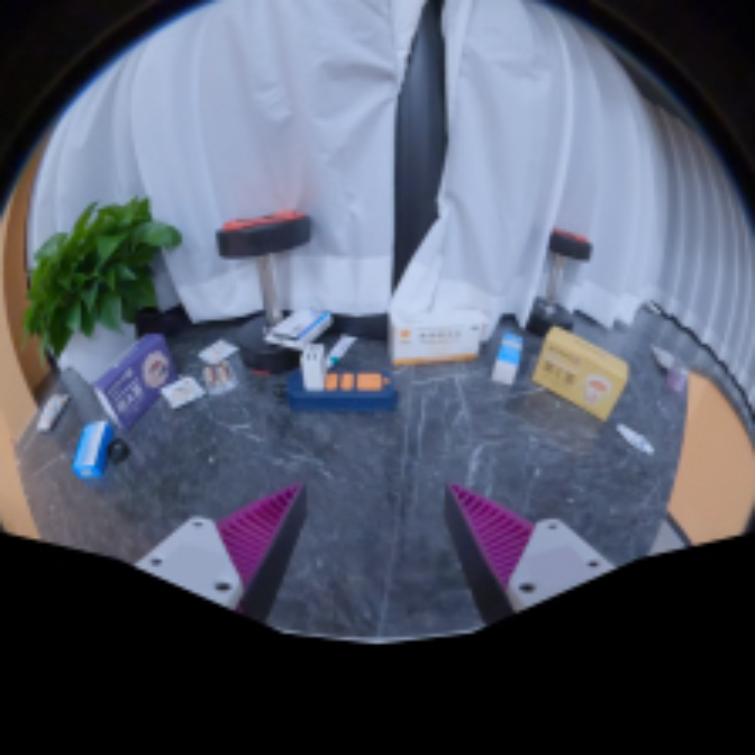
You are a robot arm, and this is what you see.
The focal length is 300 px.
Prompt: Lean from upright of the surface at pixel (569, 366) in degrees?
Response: 1 degree

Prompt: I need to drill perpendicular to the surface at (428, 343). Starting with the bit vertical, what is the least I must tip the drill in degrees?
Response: 89 degrees

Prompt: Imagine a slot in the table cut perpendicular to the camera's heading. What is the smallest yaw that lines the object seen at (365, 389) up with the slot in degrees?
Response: 2 degrees

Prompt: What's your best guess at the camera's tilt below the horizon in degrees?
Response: 37 degrees

